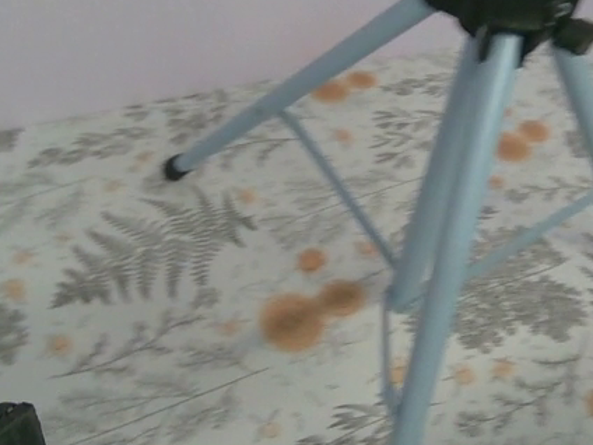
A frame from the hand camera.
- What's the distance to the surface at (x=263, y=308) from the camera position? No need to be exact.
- It's roughly 43 centimeters from the lens.
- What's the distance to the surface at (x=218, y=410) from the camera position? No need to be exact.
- It's roughly 38 centimeters from the lens.
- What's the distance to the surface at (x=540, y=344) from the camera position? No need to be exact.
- It's roughly 42 centimeters from the lens.
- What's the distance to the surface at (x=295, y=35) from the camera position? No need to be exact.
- It's roughly 57 centimeters from the lens.
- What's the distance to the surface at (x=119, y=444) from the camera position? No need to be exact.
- It's roughly 36 centimeters from the lens.
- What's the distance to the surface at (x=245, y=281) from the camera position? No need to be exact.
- It's roughly 44 centimeters from the lens.
